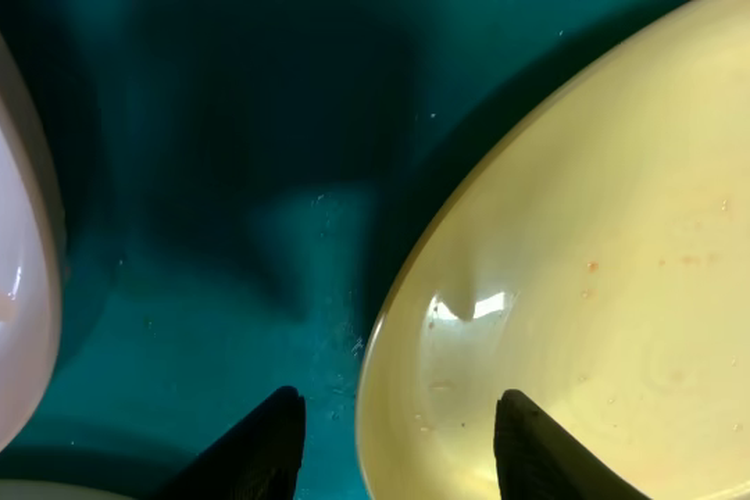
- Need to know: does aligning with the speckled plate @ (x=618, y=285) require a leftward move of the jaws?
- No.
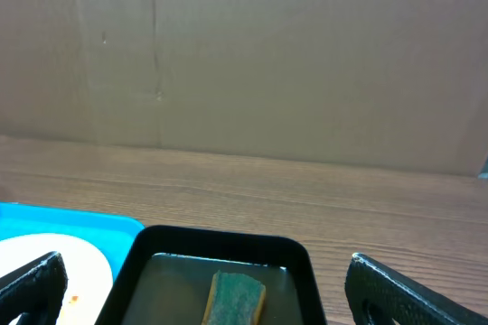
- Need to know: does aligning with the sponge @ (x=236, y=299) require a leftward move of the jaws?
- No.
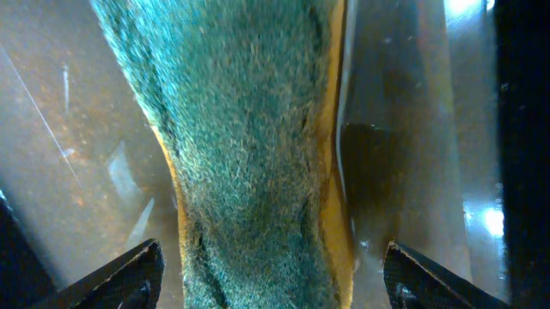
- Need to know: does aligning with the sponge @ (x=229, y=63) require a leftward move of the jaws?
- Yes.
